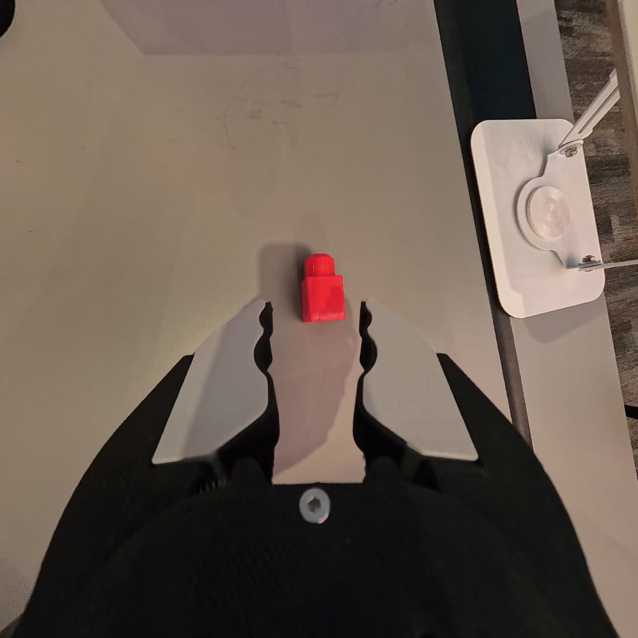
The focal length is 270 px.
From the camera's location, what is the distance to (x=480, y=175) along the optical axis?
0.971 ft

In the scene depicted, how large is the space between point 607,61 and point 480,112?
6.897 ft

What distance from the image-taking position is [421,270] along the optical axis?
11.04 inches

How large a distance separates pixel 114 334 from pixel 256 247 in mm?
134

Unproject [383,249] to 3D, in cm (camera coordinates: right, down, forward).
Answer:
(6.6, -7.1, 27.1)

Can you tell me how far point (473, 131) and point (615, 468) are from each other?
0.45 m

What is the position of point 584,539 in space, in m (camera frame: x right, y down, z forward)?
(0.319, 0.264, 0.322)

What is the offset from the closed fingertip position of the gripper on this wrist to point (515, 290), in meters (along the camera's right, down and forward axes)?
(0.225, -0.026, 0.159)

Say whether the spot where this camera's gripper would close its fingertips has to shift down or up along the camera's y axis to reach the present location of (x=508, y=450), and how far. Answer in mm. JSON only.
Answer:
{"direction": "down", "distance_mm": 38}

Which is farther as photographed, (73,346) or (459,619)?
(73,346)

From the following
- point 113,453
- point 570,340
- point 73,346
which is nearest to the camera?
point 113,453

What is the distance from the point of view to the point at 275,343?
0.24 metres

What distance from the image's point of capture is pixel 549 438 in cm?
31.4

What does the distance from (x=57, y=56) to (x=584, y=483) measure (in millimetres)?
672

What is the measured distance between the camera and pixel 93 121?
8.37 inches

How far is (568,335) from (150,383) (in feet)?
1.49

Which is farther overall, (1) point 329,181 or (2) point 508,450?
(1) point 329,181

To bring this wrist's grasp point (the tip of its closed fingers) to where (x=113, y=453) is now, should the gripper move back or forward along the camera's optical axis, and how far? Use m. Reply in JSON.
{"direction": "back", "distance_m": 0.082}

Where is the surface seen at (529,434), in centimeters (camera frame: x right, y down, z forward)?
(24.1, 13.3, 30.7)

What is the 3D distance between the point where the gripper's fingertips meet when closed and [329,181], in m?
0.17

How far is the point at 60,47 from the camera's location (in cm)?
20.8

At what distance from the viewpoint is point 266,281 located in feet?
0.79

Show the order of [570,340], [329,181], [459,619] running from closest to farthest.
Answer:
[459,619], [329,181], [570,340]

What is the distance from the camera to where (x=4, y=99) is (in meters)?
0.20

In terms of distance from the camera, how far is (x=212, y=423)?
7.0 cm

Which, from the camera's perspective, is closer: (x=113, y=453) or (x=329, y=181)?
(x=113, y=453)

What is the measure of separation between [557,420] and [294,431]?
1.031 feet
